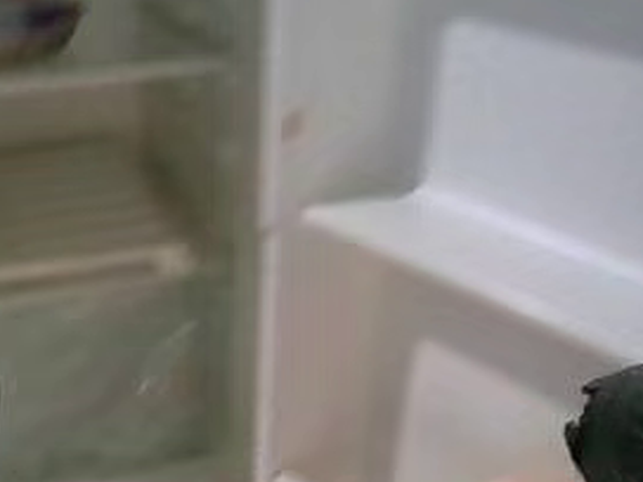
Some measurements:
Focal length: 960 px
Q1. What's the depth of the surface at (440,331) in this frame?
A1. 25.2 inches

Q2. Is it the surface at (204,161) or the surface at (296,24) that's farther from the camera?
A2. The surface at (204,161)

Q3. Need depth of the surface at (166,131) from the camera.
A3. 36.1 inches

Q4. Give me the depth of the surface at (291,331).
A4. 24.3 inches

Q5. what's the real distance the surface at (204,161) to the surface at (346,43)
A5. 13.2 inches

